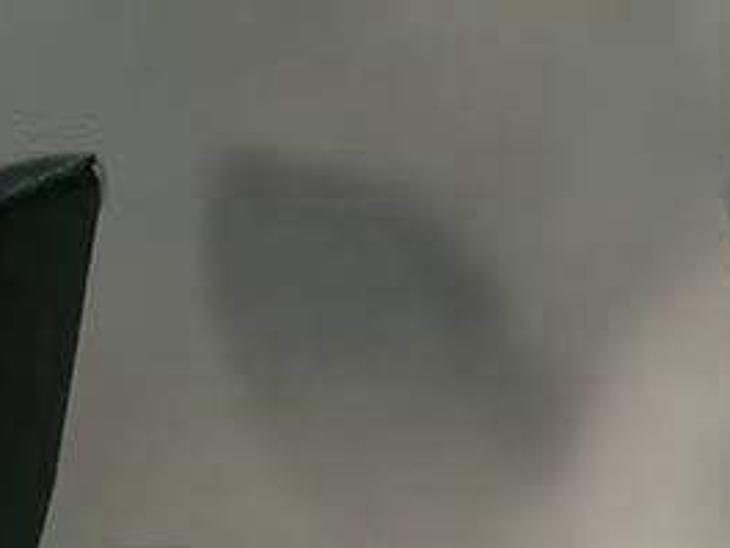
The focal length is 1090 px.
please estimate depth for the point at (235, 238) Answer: It's roughly 113 mm from the lens.
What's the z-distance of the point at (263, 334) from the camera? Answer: Depth: 112 mm.
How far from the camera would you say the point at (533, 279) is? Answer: Its depth is about 107 mm.
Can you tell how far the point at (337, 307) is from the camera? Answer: Around 111 mm.
